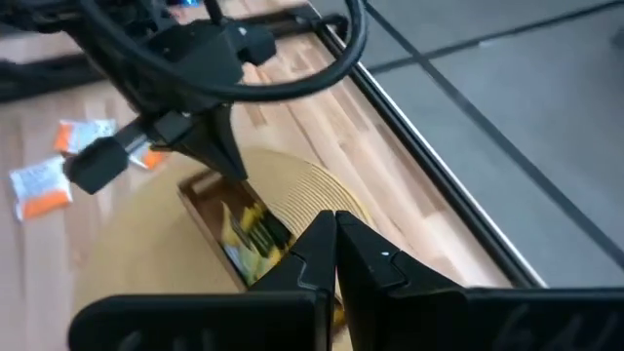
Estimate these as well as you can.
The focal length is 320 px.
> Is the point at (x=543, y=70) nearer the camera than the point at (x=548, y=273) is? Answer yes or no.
no
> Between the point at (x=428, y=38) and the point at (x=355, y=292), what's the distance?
about 7.8 feet
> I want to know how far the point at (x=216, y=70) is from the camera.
about 0.6 feet
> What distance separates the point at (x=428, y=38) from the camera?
about 7.0 feet
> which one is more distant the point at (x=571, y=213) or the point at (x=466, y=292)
the point at (x=571, y=213)
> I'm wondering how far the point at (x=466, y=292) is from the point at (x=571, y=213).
about 6.1 feet
